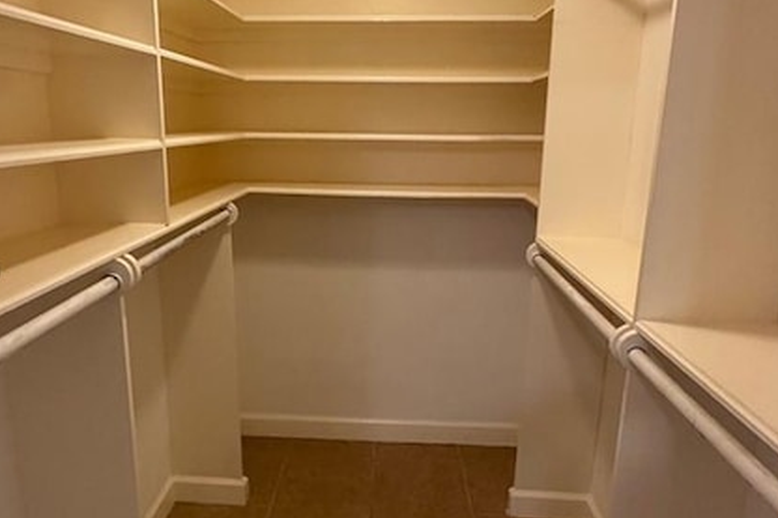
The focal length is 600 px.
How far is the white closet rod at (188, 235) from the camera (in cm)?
179.5
